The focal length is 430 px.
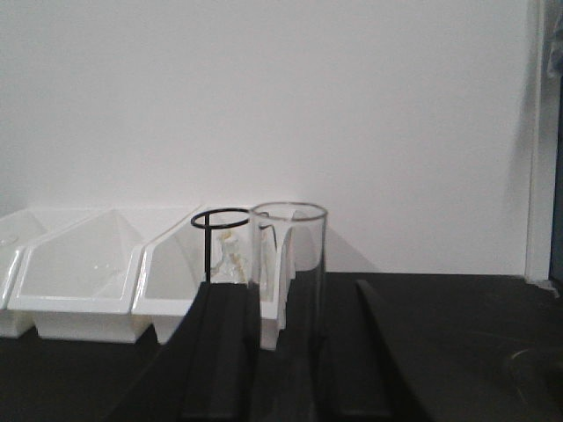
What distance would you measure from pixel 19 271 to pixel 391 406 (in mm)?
562

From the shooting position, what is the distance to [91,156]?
700 millimetres

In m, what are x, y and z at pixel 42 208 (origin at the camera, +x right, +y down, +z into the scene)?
(-0.399, 0.020, 0.740)

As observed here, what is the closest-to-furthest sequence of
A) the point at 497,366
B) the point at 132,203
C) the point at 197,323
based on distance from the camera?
1. the point at 197,323
2. the point at 497,366
3. the point at 132,203

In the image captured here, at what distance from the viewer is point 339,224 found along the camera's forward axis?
0.650m

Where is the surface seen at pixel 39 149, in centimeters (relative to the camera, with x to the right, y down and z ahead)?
(-39.1, -7.8, 71.4)

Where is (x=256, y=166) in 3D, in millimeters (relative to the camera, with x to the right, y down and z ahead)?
(-36, -46, 652)

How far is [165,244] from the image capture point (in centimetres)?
53.8

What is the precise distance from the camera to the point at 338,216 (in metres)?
0.647

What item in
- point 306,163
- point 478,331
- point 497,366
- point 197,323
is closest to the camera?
point 197,323

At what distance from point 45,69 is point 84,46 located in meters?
0.078

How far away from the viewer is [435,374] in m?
0.073

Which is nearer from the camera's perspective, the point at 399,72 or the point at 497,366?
the point at 497,366

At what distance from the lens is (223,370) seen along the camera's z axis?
0.078m

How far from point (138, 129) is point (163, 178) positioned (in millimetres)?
82

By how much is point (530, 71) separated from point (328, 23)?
0.262 metres

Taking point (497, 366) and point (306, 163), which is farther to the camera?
point (306, 163)

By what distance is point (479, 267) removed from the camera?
62.4 cm

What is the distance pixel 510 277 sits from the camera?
1.999 ft

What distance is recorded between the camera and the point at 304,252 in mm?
117

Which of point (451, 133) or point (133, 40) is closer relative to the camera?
point (451, 133)

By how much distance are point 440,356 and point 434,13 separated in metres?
0.569

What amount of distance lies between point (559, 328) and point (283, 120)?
419 millimetres
